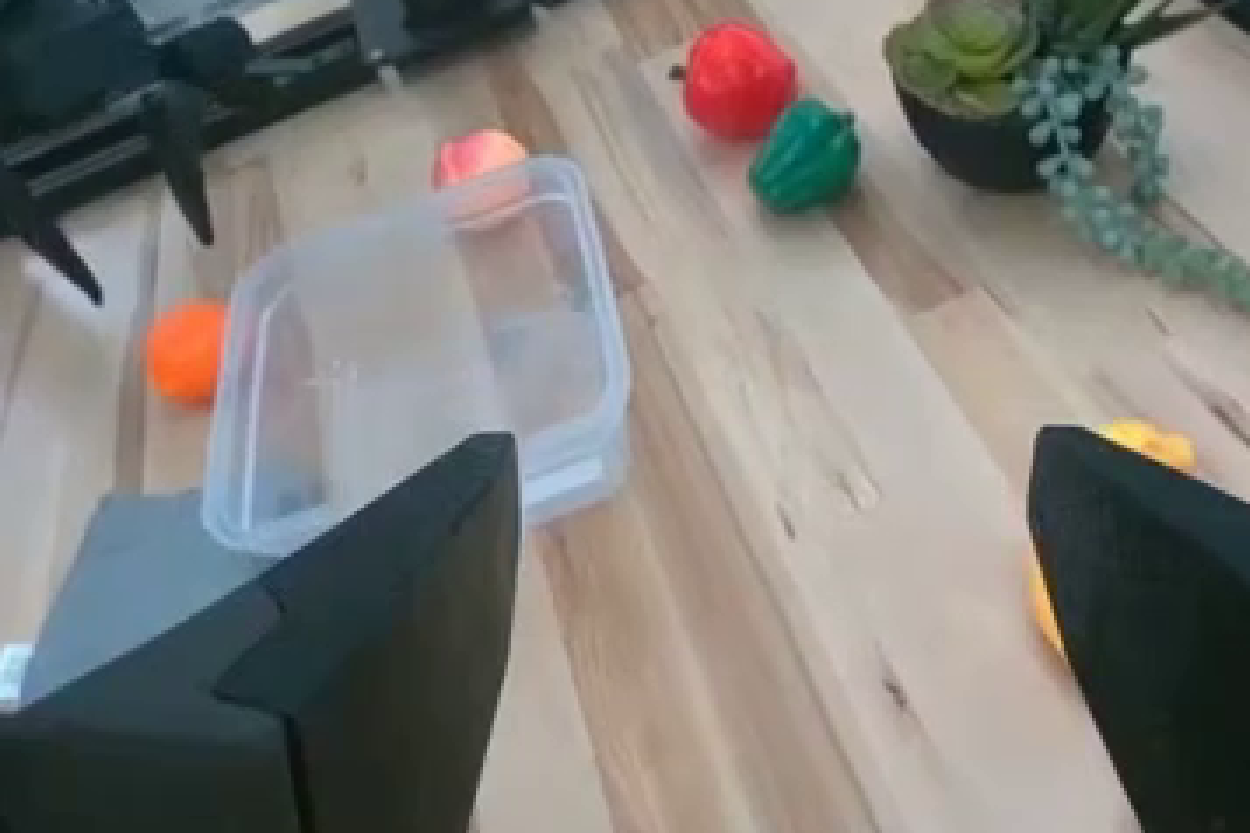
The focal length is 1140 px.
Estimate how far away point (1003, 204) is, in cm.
51.7
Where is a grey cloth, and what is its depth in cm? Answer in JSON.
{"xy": [148, 572], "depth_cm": 47.9}
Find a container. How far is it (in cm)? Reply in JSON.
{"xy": [428, 334], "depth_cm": 56.0}
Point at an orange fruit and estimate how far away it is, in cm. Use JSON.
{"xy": [187, 327], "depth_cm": 55.9}
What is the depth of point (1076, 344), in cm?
45.3
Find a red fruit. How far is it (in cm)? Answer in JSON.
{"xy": [740, 78], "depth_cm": 57.1}
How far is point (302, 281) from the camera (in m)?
0.526
